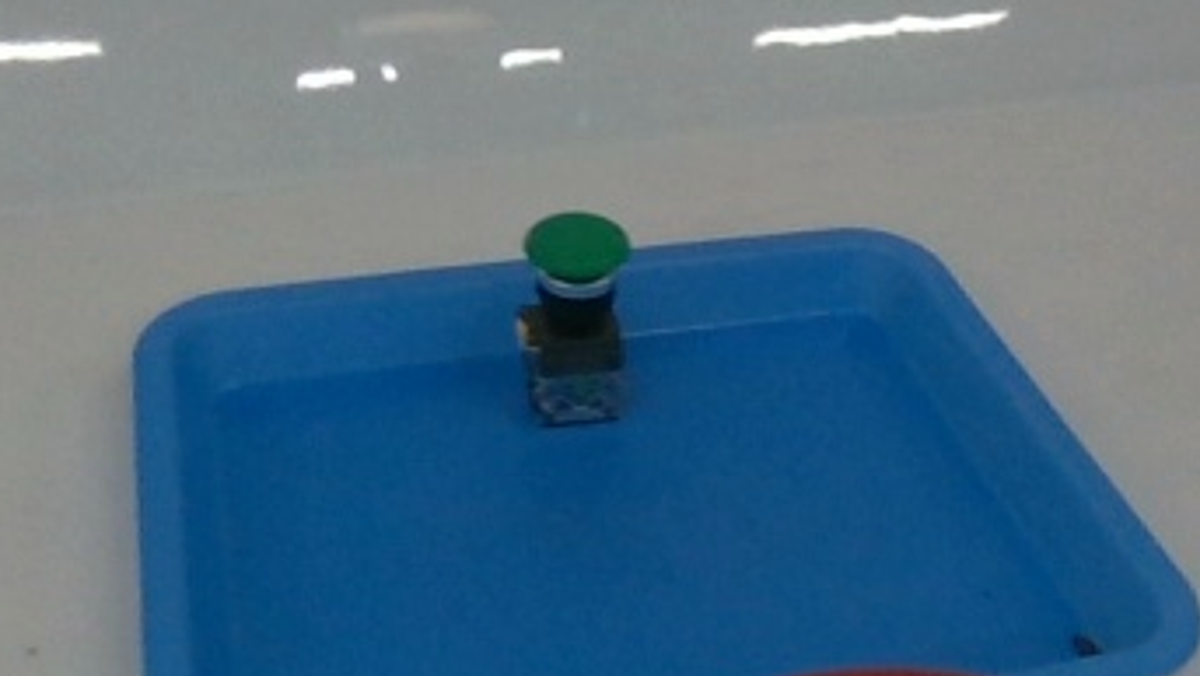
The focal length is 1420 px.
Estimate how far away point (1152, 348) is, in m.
0.623
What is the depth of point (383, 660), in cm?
45.4
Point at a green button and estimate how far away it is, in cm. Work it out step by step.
Location: (572, 246)
Endpoints: (526, 246), (627, 246)
Span in pixels = 627 - 526 = 101 px
Actual span ≈ 3.6 cm
Distance = focal length × actual span / span in pixels = 1420 × 3.6 / 101 = 50.6 cm
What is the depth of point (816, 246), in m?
0.603
